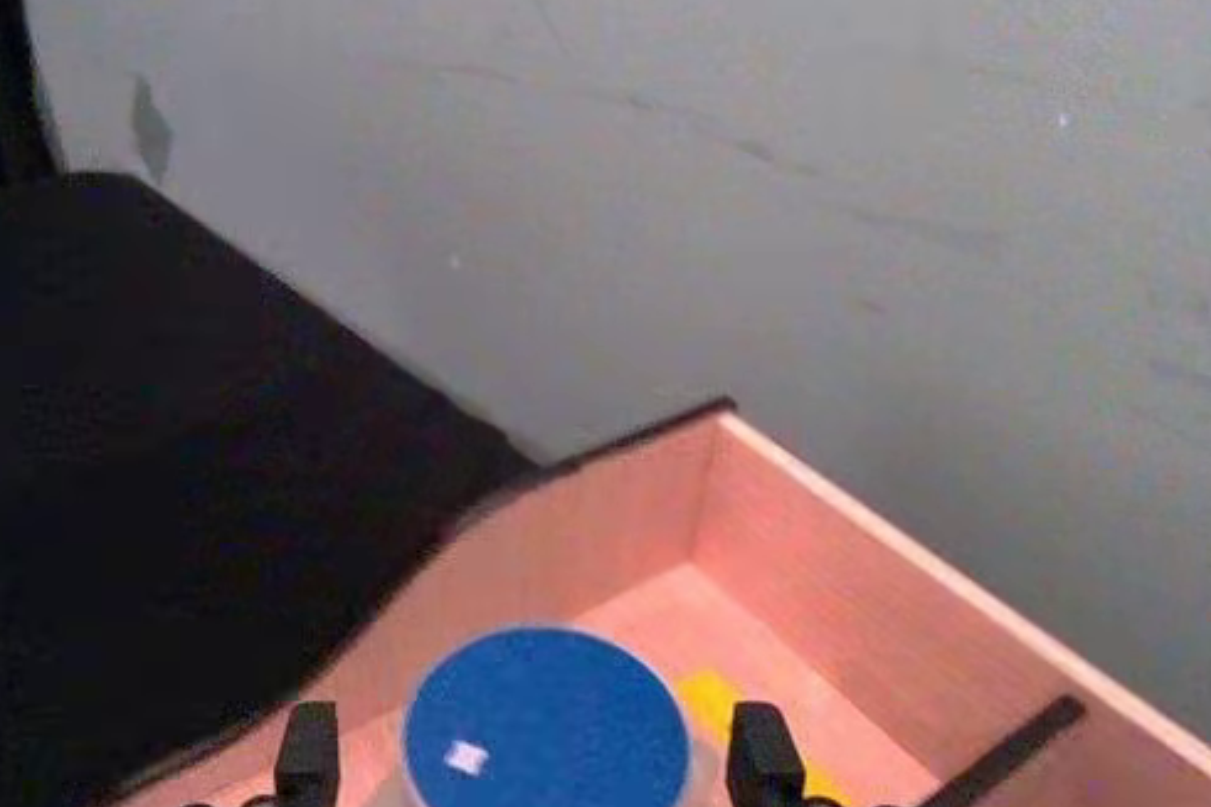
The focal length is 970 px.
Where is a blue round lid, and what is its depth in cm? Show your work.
Location: (570, 719)
Opposite edges: (405, 750), (689, 750)
Size in pixels = 689 - 405 = 284 px
Physical size: about 4.8 cm
Depth = focal length * physical size / size in pixels = 970 * 4.8 / 284 = 16.4 cm
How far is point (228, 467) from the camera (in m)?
0.457
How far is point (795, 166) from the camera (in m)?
0.298
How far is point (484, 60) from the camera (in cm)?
38.8
